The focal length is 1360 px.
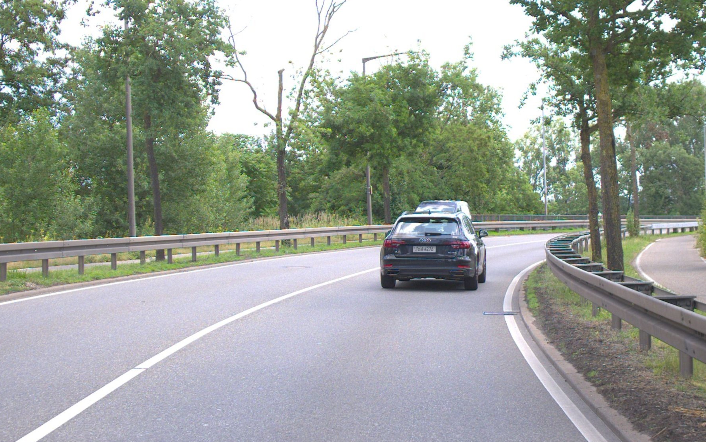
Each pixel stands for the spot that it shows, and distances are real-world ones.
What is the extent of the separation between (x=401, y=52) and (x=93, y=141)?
15568 millimetres

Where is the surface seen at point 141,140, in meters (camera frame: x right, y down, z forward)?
(-6.35, -2.39, 40.68)

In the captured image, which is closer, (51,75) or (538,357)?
(538,357)

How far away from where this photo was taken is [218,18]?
34.3 metres

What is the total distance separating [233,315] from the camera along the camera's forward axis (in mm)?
18215

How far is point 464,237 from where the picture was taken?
77.4 ft

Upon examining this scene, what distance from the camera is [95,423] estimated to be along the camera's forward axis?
30.3 ft

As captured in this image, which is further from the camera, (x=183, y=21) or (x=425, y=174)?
(x=425, y=174)

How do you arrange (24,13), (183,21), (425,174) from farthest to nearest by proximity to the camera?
(425,174)
(24,13)
(183,21)

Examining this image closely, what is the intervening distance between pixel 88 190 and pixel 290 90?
8.09 metres

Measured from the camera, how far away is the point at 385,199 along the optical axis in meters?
68.3

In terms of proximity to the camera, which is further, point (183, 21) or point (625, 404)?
point (183, 21)

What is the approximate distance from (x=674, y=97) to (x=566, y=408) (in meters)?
24.0

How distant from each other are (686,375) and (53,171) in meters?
34.0

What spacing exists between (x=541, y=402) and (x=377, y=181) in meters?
57.8

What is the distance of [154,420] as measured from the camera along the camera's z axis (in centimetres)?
940

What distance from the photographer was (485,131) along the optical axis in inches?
2861

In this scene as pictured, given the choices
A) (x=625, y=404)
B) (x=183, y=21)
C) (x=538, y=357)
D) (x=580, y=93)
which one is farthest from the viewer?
(x=183, y=21)

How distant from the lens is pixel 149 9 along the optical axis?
33.6 metres

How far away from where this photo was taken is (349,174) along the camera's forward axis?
69.2 metres

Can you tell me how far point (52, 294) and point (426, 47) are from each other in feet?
118

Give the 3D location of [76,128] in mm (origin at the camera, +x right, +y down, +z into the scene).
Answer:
(-9988, -3313, 49052)

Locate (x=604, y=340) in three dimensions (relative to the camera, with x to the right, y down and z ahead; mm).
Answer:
(2577, 1211, 13876)
